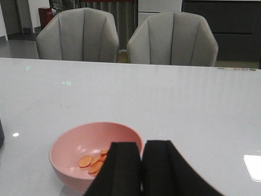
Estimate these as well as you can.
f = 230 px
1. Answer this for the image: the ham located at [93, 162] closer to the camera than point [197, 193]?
No
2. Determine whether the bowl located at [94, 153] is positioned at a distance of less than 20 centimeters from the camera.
No
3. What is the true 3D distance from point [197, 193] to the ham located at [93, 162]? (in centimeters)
Looks like 32.6 centimeters.
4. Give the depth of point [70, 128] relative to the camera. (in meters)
It's roughly 0.496 meters from the lens.
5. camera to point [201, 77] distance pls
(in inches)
29.8 inches or so.
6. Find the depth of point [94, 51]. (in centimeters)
Close to 131.1 centimeters.
